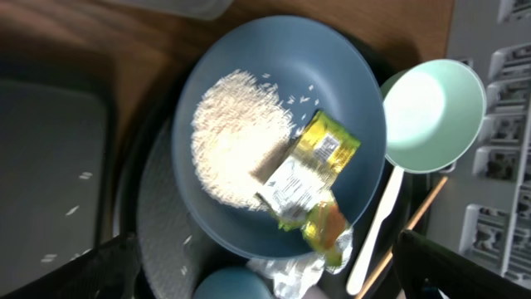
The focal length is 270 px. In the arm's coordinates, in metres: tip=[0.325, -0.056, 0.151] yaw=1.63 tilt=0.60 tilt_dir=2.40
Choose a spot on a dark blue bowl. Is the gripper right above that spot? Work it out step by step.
Dark blue bowl: at (286, 46)
Where the gripper would land: (193, 184)
Error right in the picture ≈ 0.083 m
Error up in the picture ≈ 0.118 m
Picture right, in the arm's axes = (cos(yaw), sin(yaw)) = (cos(1.63), sin(1.63)) = (-0.059, 0.998)
Picture up, in the arm's axes = (-sin(yaw), cos(yaw)) = (-0.998, -0.059)
Move = error right × picture right + error up × picture up = 0.083 × (-0.059, 0.998) + 0.118 × (-0.998, -0.059) = (-0.123, 0.076) m
Target = tip + move = (0.325, -0.056) + (-0.123, 0.076) = (0.202, 0.020) m
Distance to move = √((-0.123)² + 0.076²) = 0.145 m
Lined up (within 0.02 m)? 0.145 ≥ 0.02, so no
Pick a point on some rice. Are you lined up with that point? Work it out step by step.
Rice: at (242, 124)
Where the gripper would land: (193, 184)
Error right in the picture ≈ 0.047 m
Error up in the picture ≈ 0.048 m
Picture right, in the arm's axes = (cos(yaw), sin(yaw)) = (cos(1.63), sin(1.63)) = (-0.059, 0.998)
Picture up, in the arm's axes = (-sin(yaw), cos(yaw)) = (-0.998, -0.059)
Move = error right × picture right + error up × picture up = 0.047 × (-0.059, 0.998) + 0.048 × (-0.998, -0.059) = (-0.051, 0.044) m
Target = tip + move = (0.325, -0.056) + (-0.051, 0.044) = (0.274, -0.012) m
Distance to move = √((-0.051)² + 0.044²) = 0.067 m
Lined up (within 0.02 m)? 0.067 ≥ 0.02, so no
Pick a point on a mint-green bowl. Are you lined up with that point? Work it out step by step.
Mint-green bowl: at (434, 94)
Where the gripper would land: (193, 184)
Error right in the picture ≈ 0.271 m
Error up in the picture ≈ 0.088 m
Picture right, in the arm's axes = (cos(yaw), sin(yaw)) = (cos(1.63), sin(1.63)) = (-0.059, 0.998)
Picture up, in the arm's axes = (-sin(yaw), cos(yaw)) = (-0.998, -0.059)
Move = error right × picture right + error up × picture up = 0.271 × (-0.059, 0.998) + 0.088 × (-0.998, -0.059) = (-0.104, 0.265) m
Target = tip + move = (0.325, -0.056) + (-0.104, 0.265) = (0.221, 0.209) m
Distance to move = √((-0.104)² + 0.265²) = 0.285 m
Lined up (within 0.02 m)? 0.285 ≥ 0.02, so no
